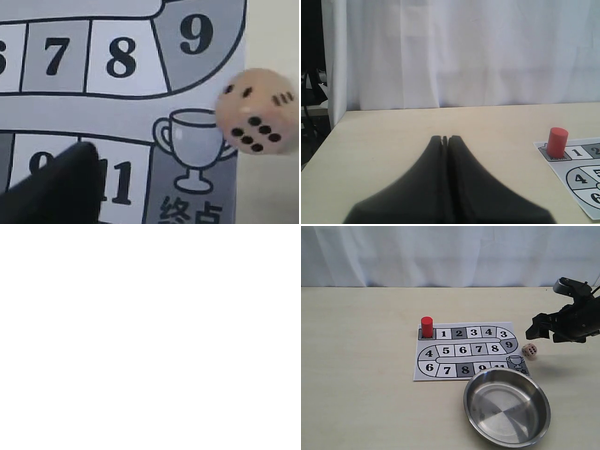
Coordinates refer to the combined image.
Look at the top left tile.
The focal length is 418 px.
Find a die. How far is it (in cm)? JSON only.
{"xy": [260, 110], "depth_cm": 17.8}
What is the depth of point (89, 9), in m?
0.251
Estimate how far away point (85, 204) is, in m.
0.109
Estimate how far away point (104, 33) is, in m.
0.246
